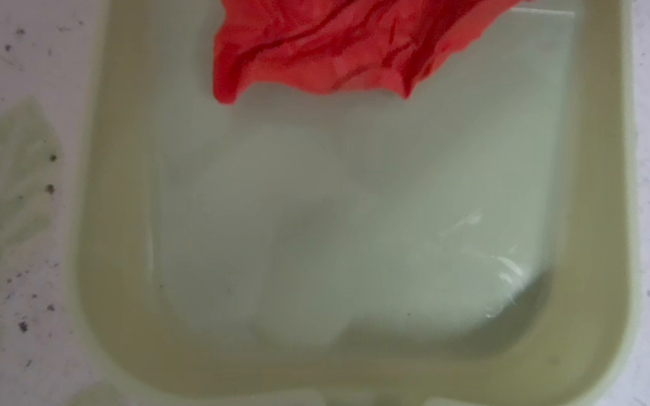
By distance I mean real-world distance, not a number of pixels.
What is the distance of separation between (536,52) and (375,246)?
0.066 metres

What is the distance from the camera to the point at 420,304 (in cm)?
10.8

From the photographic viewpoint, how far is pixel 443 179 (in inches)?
4.28

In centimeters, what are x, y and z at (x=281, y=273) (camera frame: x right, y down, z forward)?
(-1.1, 1.7, 11.0)

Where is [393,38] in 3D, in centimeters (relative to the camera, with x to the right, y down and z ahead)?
(1.7, -3.6, 10.0)

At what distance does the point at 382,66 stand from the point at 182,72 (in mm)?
52

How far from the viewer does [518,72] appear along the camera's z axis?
110mm

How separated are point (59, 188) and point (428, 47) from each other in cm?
9.9

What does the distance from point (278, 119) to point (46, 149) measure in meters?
0.060

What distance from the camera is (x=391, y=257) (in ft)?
0.355

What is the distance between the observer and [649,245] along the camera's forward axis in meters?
0.109

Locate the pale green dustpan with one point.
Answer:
(121, 179)

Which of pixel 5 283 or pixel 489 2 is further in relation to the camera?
pixel 5 283

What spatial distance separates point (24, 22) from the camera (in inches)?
4.72

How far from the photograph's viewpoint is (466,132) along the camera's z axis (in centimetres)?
10.9

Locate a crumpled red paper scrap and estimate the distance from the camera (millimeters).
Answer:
[386,3], 99 millimeters

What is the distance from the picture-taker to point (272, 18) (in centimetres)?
10.2
